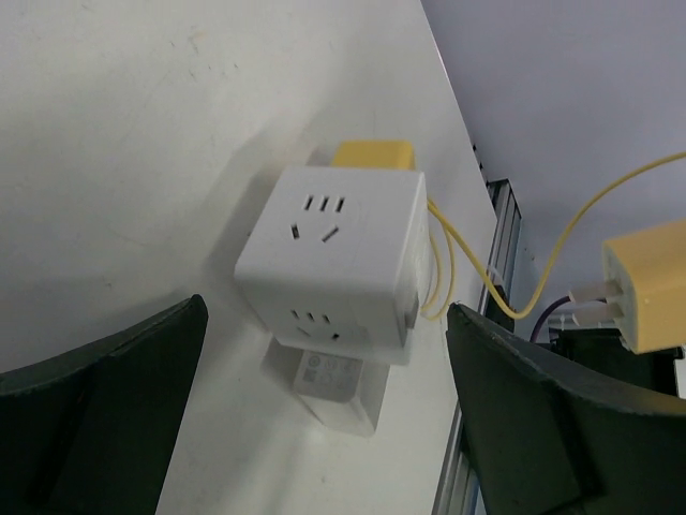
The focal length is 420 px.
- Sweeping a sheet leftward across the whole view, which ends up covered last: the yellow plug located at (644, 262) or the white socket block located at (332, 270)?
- the white socket block
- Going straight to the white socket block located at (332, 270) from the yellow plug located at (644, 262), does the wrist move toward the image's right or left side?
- left
